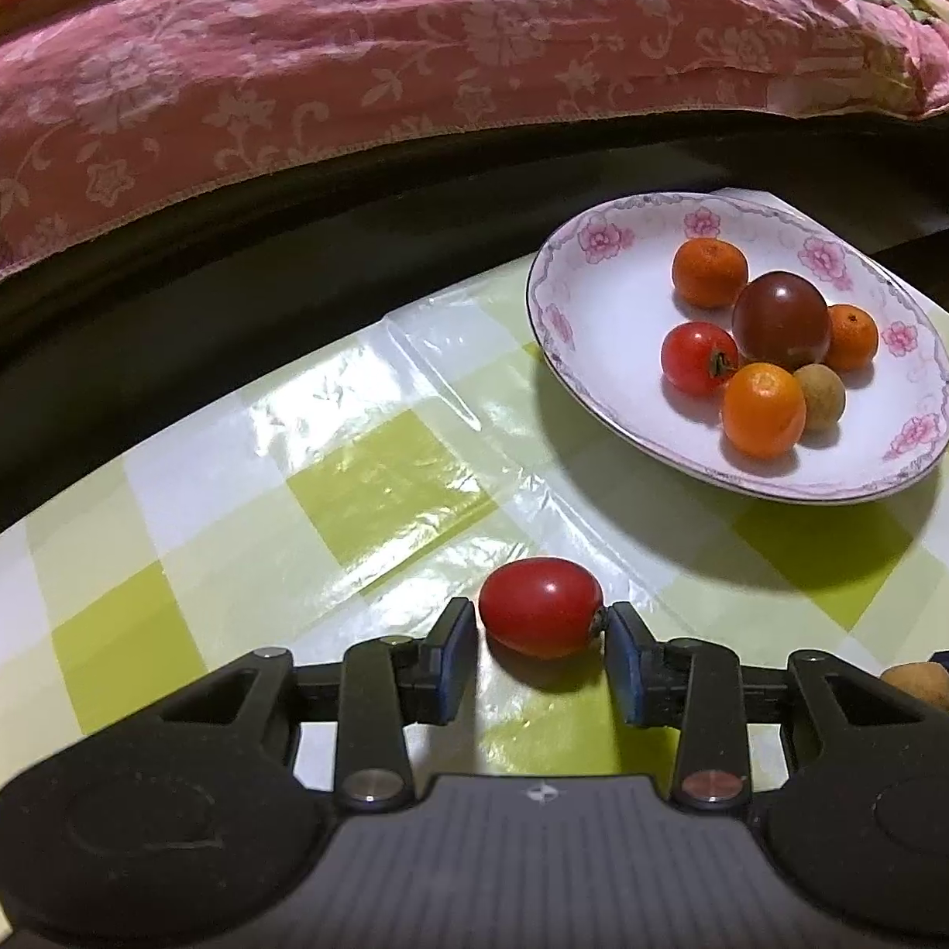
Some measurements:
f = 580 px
Question: Is the red tomato located at [538, 604]'s center x pixel coordinate less than the dark red fruit located at [779, 321]'s?
Answer: yes

Question: Suppose the image is a map with north at the top. Is the red tomato located at [538, 604] north of the dark red fruit located at [779, 321]?
Answer: no

Question: A curtain is lowered over the photo from its top edge. Which of the red tomato located at [538, 604] or the partly hidden mandarin located at [762, 401] gets covered first?
Answer: the partly hidden mandarin

Question: If an outpainting tool extended the scene outward past the dark red fruit located at [779, 321], away from the red tomato located at [538, 604], which border would grow, right or left?
Answer: right

Question: Should a person facing the camera turn left to look at the partly hidden mandarin located at [762, 401]?
Answer: yes

